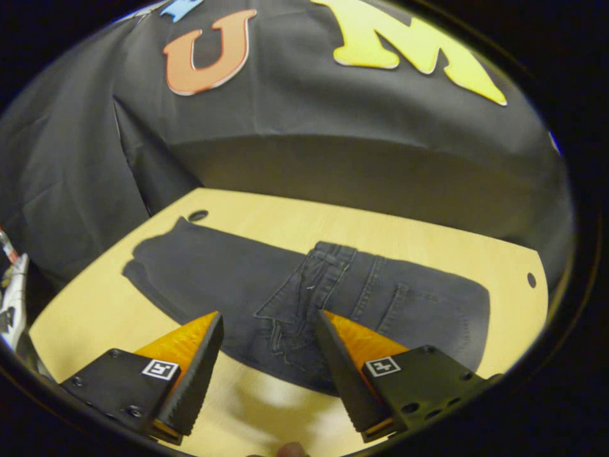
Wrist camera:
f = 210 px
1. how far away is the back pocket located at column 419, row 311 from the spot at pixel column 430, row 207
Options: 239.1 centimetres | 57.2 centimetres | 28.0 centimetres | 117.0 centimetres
28.0 centimetres
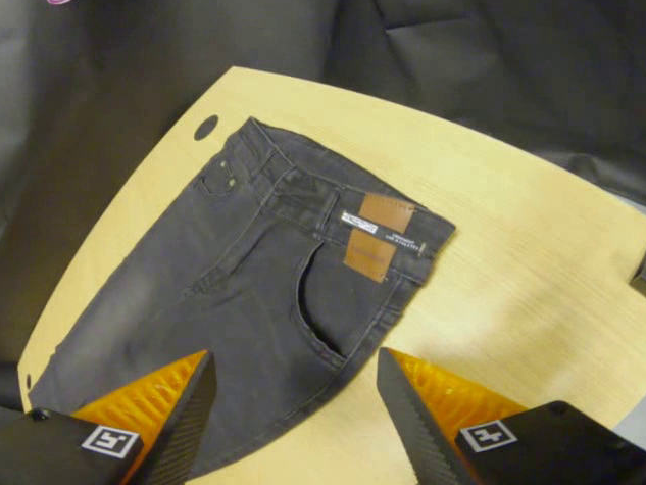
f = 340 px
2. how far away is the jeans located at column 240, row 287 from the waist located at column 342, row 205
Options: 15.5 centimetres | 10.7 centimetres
10.7 centimetres
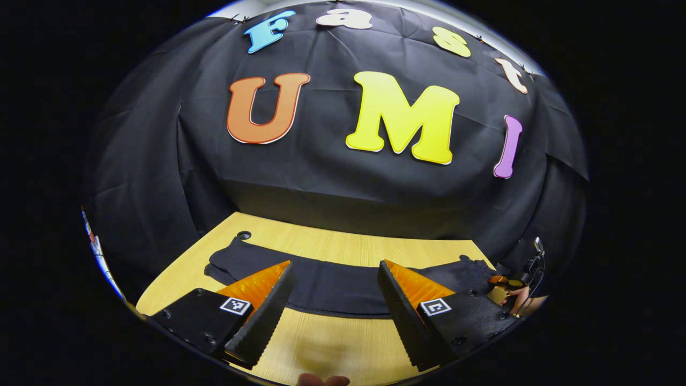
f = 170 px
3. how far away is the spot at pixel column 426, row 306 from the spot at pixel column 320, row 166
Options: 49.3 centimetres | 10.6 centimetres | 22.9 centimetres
49.3 centimetres
